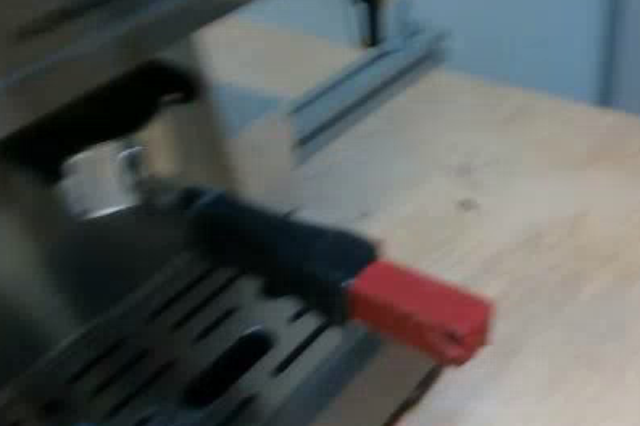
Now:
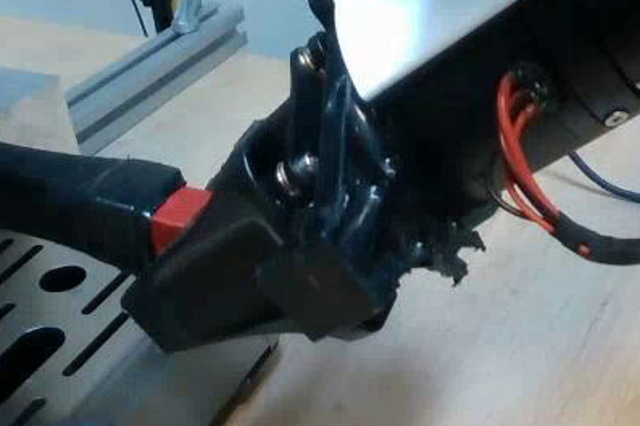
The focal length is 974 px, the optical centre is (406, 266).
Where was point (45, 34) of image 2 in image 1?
[272, 38]
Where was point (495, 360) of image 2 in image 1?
[639, 396]
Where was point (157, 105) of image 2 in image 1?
[362, 117]
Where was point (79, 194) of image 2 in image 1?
[299, 254]
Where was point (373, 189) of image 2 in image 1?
moved
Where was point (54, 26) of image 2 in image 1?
[279, 31]
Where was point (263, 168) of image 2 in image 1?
moved
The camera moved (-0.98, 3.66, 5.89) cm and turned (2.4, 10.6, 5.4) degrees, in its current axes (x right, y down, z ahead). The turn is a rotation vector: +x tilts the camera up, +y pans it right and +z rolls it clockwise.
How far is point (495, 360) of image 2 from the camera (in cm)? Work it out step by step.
In image 1: (639, 396)
Lens distortion: small
Without the rotation = (639, 396) rotated by (-2.4, -10.6, -5.4) degrees = (468, 420)
Shift in y = 420 - 360 = 60 px
Pixels from centre = 420 - 266 = 154 px
Depth = (focal length · move down - pixels from centre · move ahead) / shift = (974 · 3.66 - 154 · 5.89) / 60 = (3564.84 - 907.06) / 60 = 2657.78 / 60 = 44.3 cm
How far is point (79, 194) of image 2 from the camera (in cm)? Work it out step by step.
In image 1: (299, 254)
Lens distortion: small
Without the rotation = (299, 254) rotated by (-2.4, -10.6, -5.4) degrees = (112, 314)
Shift in y = 314 - 194 = 120 px
Pixels from centre = 314 - 266 = 48 px
Depth = (focal length · move down - pixels from centre · move ahead) / shift = (974 · 3.66 - 48 · 5.89) / 120 = (3564.84 - 282.72) / 120 = 3282.12 / 120 = 27.4 cm
